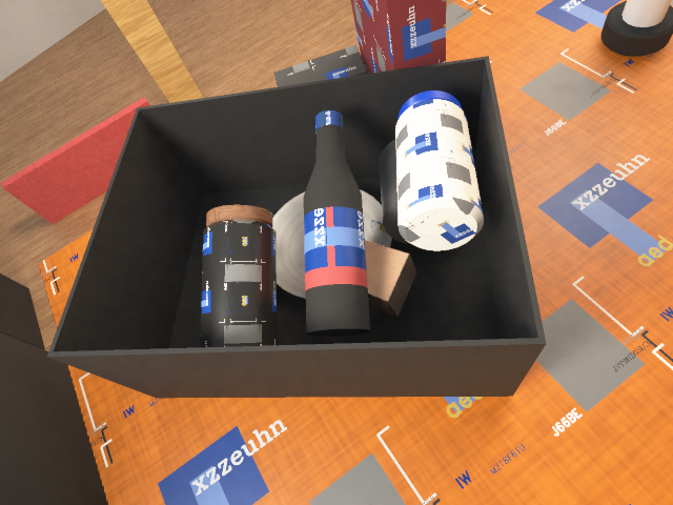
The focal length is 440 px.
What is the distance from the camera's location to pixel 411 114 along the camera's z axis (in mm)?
430

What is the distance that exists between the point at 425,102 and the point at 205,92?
202.8 centimetres

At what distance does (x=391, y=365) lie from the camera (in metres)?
0.364

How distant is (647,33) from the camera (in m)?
0.600

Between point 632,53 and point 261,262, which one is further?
point 632,53

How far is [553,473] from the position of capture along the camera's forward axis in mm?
408

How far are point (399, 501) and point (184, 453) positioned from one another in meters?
0.235

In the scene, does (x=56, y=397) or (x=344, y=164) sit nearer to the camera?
(x=344, y=164)

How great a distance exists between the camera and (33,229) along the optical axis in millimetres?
1971

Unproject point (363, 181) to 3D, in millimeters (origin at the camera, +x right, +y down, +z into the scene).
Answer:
(37, -99, 616)

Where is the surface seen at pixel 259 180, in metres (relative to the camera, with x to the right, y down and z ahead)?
(-0.110, -0.103, 0.632)

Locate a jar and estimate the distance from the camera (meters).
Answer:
(435,174), 0.373 meters

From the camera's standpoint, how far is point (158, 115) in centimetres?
53.0

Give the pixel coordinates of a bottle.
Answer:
(334, 239)

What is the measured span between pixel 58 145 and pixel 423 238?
2.418 m

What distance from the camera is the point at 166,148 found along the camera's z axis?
57.6 cm

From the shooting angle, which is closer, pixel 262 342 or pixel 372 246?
pixel 262 342

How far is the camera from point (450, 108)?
42.3 centimetres

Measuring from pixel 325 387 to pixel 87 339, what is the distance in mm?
232
